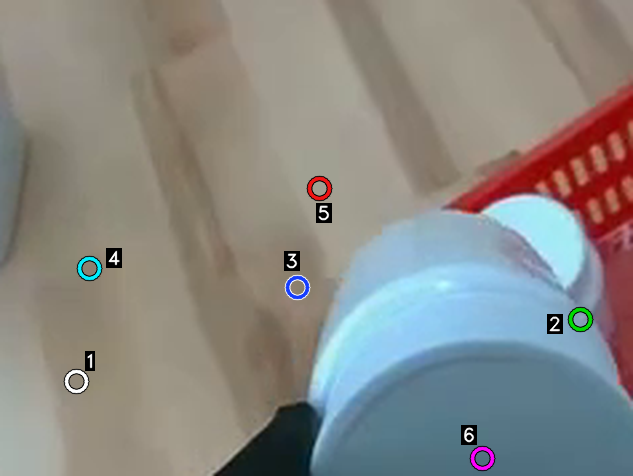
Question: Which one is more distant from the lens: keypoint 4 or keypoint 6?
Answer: Keypoint 4.

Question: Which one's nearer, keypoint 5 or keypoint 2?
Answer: Keypoint 2.

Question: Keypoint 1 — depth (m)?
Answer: Roughly 0.375 m.

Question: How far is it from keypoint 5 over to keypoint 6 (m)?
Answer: Roughly 0.283 m.

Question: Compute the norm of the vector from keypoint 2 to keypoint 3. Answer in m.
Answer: Roughly 0.259 m.

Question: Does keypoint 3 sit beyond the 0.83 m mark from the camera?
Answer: No.

